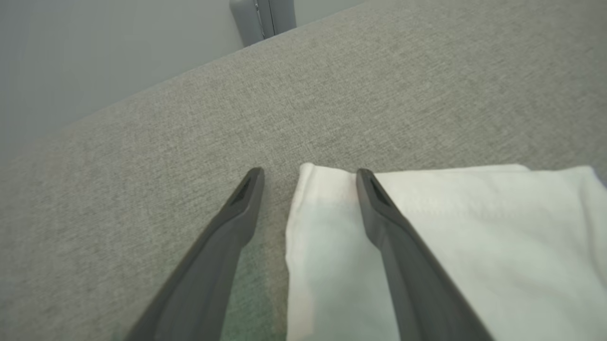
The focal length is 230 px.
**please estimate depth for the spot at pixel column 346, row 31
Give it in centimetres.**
It's roughly 15.7 cm from the lens.

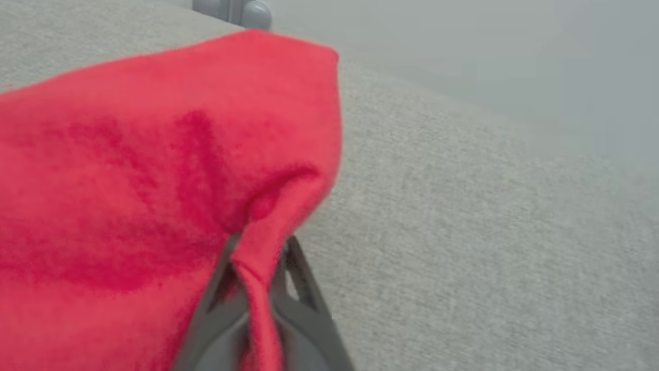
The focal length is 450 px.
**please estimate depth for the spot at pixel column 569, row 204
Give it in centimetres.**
It's roughly 26.1 cm from the lens.

